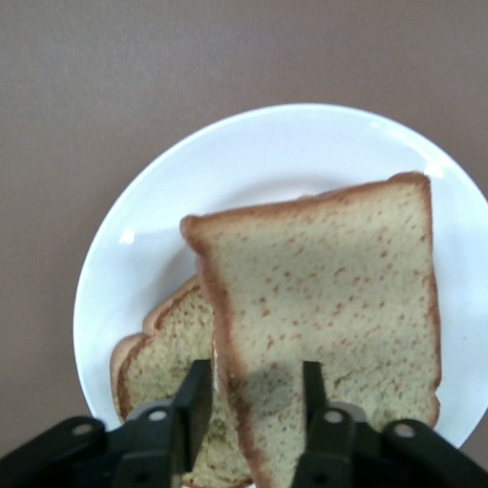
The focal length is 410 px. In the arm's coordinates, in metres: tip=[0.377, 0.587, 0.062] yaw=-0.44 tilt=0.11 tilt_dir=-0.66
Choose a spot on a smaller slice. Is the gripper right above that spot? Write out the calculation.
Smaller slice: pixel (163, 352)
Going straight down, the gripper lands at: (257, 373)
Error right in the image: about -0.044 m
Error up in the image: about 0.001 m
Image right, in the arm's axes = (cos(yaw), sin(yaw)) = (cos(-0.44), sin(-0.44)) = (0.905, -0.426)
Image up, in the arm's axes = (-sin(yaw), cos(yaw)) = (0.426, 0.905)
Move = error right * image right + error up * image up = -0.044 * (0.905, -0.426) + 0.001 * (0.426, 0.905) = (-0.039, 0.020) m
New position = tip + move = (0.377, 0.587) + (-0.039, 0.020) = (0.338, 0.607) m
Distance to move = sqrt((-0.039)^2 + 0.020^2) = 0.044 m
Lined up (within 0.02 m)? 0.044 >= 0.02, so no
